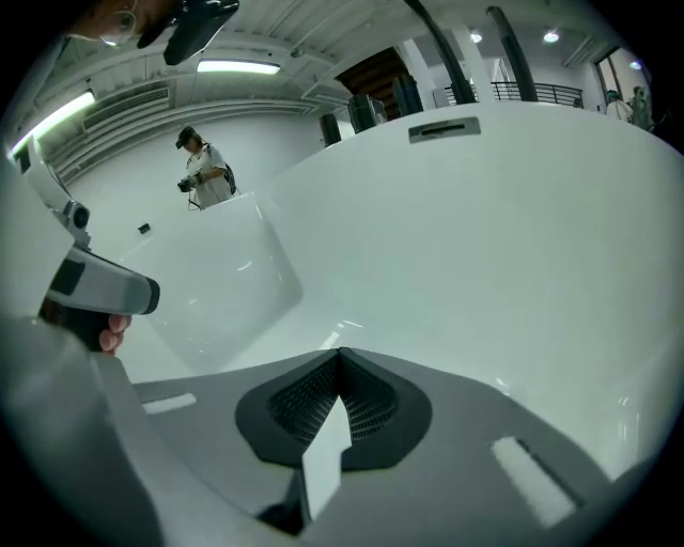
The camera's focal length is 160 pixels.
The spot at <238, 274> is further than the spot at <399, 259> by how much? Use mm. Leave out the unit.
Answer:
256
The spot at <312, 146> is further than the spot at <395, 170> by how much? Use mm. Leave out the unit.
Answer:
3153
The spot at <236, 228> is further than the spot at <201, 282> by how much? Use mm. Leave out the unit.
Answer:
93
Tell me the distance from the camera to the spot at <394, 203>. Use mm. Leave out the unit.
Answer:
268
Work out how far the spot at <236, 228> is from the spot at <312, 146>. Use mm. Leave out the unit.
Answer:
4105
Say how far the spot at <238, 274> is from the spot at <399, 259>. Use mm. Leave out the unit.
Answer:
564
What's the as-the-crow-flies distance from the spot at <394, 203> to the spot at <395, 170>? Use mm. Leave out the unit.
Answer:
58
